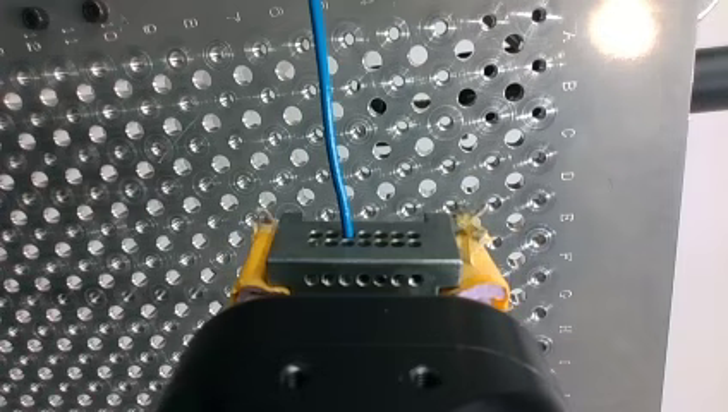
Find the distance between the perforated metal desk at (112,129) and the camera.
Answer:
approx. 10.1 inches
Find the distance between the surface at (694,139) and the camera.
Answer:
approx. 10.5 inches
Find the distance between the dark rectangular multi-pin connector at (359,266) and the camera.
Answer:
approx. 4.2 inches
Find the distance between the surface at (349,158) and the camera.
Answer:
approx. 10.5 inches
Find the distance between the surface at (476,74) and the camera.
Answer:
approx. 9.7 inches
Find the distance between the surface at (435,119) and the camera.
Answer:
approx. 10.1 inches
